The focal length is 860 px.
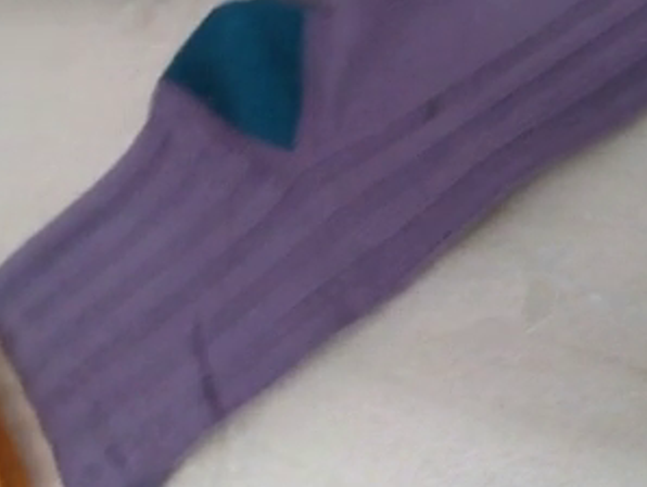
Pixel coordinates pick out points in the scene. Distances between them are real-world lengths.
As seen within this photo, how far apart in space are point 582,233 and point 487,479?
0.210ft

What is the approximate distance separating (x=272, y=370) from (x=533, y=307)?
7.0 centimetres

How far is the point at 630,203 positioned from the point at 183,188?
0.122 metres

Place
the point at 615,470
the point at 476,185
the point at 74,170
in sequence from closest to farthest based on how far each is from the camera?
the point at 615,470, the point at 476,185, the point at 74,170

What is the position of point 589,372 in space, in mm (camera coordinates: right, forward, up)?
(63, 200, -30)

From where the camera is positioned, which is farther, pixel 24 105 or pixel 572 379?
pixel 24 105

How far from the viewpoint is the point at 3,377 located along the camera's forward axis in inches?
10.65

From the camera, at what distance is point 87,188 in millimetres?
284

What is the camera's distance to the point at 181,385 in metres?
0.239

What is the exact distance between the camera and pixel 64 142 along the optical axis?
29.3 centimetres

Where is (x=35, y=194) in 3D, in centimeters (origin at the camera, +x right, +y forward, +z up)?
(-9.8, 29.3, 1.7)

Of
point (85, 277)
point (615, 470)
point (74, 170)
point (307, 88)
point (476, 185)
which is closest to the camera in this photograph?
point (615, 470)

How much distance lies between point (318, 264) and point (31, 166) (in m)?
0.125

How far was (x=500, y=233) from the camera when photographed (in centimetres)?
21.7

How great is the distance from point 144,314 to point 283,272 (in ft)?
0.152

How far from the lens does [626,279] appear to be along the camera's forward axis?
20.1cm

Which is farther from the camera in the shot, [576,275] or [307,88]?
[307,88]

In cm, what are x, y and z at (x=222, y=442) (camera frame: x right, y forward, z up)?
(-2.8, 24.0, -5.6)

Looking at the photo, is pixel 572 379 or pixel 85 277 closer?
pixel 572 379

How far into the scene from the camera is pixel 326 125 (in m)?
0.235

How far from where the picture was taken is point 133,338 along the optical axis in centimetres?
25.0

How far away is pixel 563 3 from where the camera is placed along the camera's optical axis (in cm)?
21.0

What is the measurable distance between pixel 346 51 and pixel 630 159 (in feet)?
0.266
